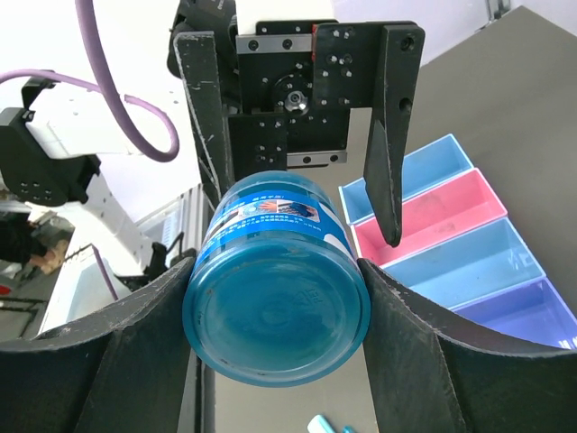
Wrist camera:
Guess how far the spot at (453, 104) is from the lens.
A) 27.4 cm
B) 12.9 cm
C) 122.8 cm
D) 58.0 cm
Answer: D) 58.0 cm
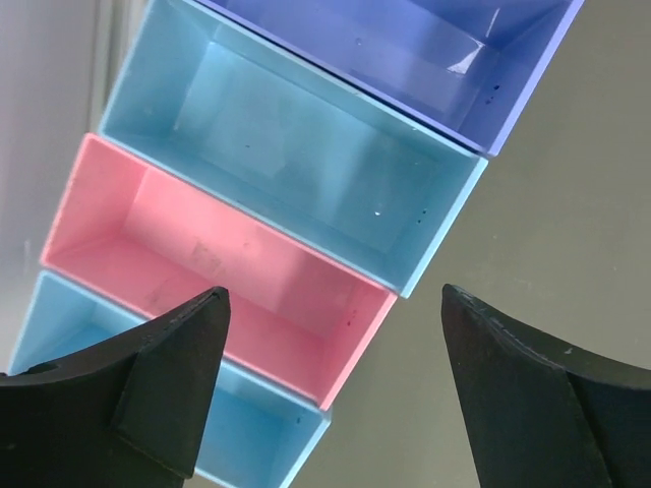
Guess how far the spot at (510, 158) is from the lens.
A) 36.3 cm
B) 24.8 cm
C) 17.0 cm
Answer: B) 24.8 cm
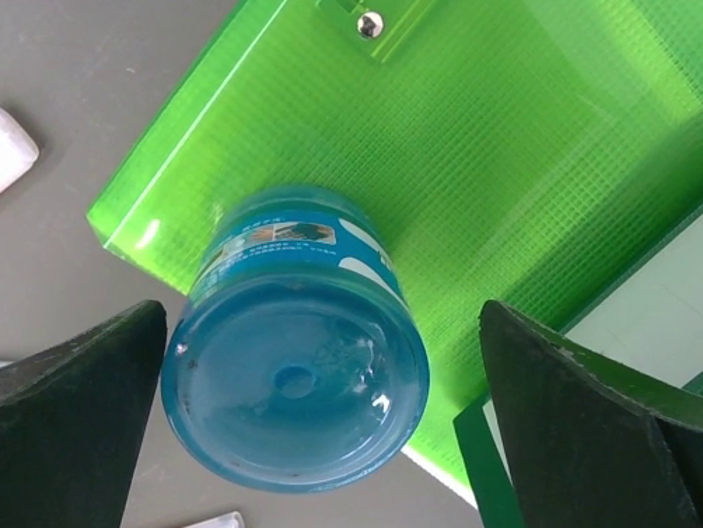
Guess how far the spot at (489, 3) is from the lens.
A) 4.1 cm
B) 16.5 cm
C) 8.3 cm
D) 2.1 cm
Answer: B) 16.5 cm
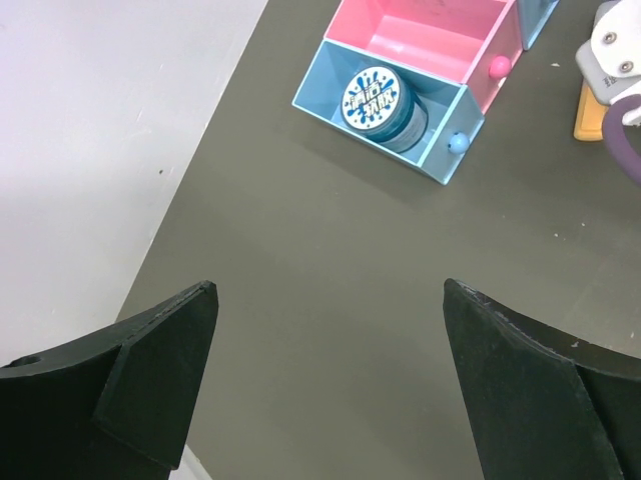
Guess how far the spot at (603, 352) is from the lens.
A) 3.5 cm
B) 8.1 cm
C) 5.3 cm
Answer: B) 8.1 cm
